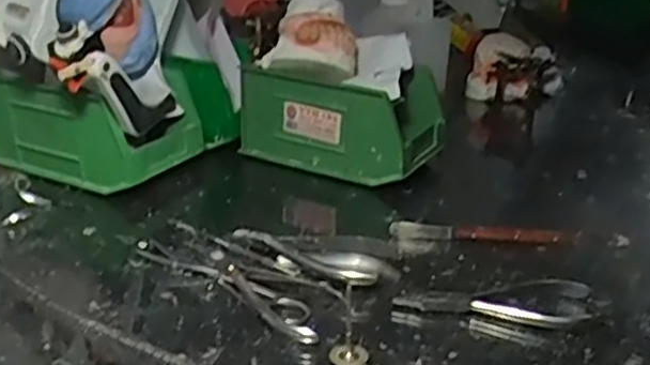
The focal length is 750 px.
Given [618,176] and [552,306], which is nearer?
[552,306]

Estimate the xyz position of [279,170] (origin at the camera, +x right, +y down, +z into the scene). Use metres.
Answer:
(-0.043, -0.011, 0.703)

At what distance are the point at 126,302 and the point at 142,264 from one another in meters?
0.045

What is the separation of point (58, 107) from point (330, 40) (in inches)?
9.49

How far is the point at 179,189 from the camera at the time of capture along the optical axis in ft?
2.100

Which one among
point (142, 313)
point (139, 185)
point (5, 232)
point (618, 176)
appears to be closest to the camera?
point (142, 313)

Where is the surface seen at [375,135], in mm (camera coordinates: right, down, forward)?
(43, -40, 645)

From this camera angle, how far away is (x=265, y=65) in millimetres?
678

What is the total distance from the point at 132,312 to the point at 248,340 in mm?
80

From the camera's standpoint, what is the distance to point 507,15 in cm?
133.8

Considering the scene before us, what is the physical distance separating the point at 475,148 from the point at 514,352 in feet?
1.638

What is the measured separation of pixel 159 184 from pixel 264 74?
0.138 meters

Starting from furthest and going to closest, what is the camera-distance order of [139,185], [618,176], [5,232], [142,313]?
[618,176]
[139,185]
[5,232]
[142,313]

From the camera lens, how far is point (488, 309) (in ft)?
1.544

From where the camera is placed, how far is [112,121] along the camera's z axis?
59.0cm

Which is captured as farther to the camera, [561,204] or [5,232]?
[561,204]

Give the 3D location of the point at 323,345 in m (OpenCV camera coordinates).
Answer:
(-0.001, 0.096, 0.440)

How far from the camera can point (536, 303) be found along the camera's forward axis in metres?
0.493

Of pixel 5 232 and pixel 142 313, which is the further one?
pixel 5 232

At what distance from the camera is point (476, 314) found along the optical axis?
47.3 cm

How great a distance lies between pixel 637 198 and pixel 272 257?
0.331m

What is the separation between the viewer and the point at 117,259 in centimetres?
52.1

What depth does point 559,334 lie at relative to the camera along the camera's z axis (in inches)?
17.92
